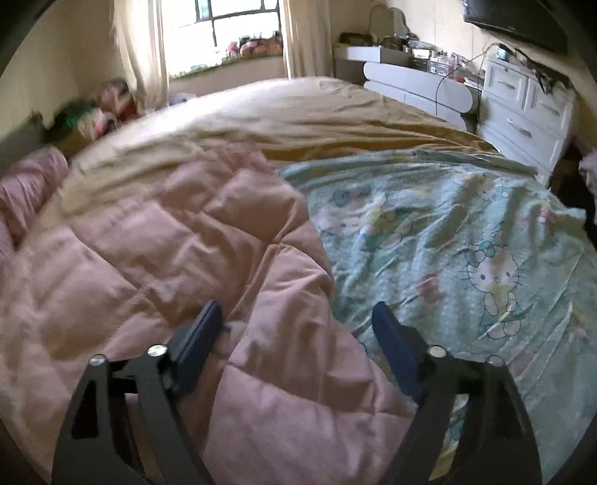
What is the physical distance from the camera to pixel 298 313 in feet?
0.398

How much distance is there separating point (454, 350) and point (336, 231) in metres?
0.153

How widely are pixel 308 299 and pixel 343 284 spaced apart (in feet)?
0.201

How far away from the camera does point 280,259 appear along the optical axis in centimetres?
15.7

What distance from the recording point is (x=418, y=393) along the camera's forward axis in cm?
5.4

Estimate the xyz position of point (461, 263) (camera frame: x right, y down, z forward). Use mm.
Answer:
(156, 18, 177)

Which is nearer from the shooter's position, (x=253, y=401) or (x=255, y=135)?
(x=253, y=401)

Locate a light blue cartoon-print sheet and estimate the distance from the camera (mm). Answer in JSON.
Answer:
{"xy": [466, 243], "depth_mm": 192}

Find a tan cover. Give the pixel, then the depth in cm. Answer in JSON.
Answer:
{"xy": [298, 111], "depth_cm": 52.7}

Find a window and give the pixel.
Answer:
(231, 22)

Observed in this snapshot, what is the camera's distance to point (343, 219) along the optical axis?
0.231m

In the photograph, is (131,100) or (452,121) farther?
(131,100)

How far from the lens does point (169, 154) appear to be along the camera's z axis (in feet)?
1.412

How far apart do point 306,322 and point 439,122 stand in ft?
1.946

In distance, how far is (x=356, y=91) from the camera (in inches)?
28.10

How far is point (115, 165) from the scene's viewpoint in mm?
504

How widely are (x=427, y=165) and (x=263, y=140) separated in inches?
11.18

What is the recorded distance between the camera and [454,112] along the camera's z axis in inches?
35.48

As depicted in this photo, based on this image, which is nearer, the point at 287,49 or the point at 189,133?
the point at 189,133

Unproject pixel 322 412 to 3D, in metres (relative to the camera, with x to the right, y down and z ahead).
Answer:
(0.012, 0.083, 0.091)
